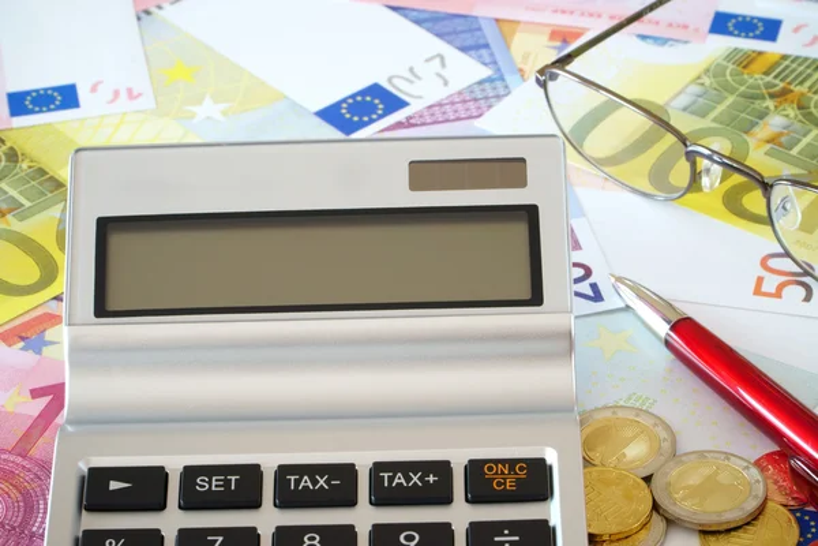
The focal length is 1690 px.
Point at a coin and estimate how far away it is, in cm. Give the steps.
Pixel: (709, 490)
Opposite edges: (650, 487), (765, 493)
Size in the image = sqrt((765 - 650)^2 + (493 - 487)^2) = 115 px
Actual size ≈ 2.5 cm
Distance from the camera = focal length * actual size / size in the image = 1690 * 2.5 / 115 = 36.7 cm
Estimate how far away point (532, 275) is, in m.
0.350
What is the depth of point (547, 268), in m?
0.350
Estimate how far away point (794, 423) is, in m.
0.382
